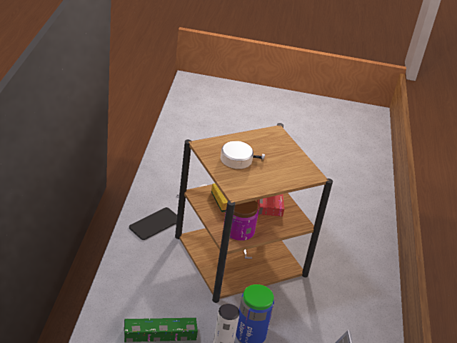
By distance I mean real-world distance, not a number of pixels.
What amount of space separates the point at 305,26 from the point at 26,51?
321.9cm

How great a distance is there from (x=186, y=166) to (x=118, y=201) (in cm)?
138.5

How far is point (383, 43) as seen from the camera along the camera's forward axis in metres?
4.966

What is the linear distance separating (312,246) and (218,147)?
38.7cm

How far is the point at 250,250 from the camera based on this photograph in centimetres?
221.1

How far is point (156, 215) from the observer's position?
7.506 feet

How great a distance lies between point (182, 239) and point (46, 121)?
57.8 cm

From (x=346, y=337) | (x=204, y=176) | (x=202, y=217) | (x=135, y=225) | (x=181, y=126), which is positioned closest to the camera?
(x=346, y=337)

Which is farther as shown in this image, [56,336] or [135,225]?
[56,336]

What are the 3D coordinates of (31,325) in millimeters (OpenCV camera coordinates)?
(-689, 537, 2587)

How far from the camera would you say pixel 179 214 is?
2167mm

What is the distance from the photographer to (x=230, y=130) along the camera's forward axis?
2716 mm

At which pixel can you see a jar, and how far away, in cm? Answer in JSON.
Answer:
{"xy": [255, 314], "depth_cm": 186.0}

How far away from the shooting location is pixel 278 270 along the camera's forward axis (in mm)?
2159

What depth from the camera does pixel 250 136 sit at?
2076mm

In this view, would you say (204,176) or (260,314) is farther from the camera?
(204,176)

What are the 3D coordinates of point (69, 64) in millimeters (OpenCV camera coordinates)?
(-530, -356, 2475)

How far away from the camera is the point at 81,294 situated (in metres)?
2.923
